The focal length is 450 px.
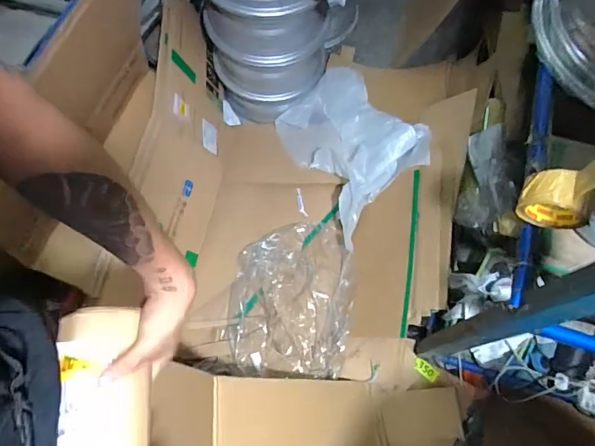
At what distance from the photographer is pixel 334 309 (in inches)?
54.63

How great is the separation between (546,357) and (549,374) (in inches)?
1.81

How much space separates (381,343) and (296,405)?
35.2cm

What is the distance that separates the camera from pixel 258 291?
1.420m

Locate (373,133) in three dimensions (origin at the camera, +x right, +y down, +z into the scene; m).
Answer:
(0.265, -0.312, 1.561)

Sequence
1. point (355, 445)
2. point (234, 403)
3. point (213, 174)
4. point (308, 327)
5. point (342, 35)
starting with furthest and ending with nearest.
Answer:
point (342, 35) → point (213, 174) → point (308, 327) → point (355, 445) → point (234, 403)

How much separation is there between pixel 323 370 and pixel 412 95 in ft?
3.303

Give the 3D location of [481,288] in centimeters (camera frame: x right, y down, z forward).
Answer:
(51.9, 18.4, 125.9)

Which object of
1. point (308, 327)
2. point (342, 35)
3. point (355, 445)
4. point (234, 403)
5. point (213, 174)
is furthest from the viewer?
point (342, 35)

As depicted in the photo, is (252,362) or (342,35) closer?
(252,362)

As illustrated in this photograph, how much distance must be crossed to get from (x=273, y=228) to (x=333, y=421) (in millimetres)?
676

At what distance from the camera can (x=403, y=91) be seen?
1.661m

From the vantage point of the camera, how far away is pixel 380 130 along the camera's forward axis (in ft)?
5.092

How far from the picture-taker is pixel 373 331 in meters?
1.319

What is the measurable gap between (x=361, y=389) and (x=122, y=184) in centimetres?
111.2

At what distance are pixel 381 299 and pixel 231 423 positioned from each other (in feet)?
1.854

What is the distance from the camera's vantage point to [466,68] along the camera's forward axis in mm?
1565

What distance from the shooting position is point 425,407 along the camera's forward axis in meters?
1.286

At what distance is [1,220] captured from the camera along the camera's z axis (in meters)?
1.262

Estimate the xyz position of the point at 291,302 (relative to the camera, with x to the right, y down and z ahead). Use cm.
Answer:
(-1.8, 25.4, 142.1)

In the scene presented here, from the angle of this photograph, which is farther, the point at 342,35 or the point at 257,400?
the point at 342,35

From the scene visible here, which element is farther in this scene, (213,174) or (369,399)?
(213,174)

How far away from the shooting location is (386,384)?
133.4cm
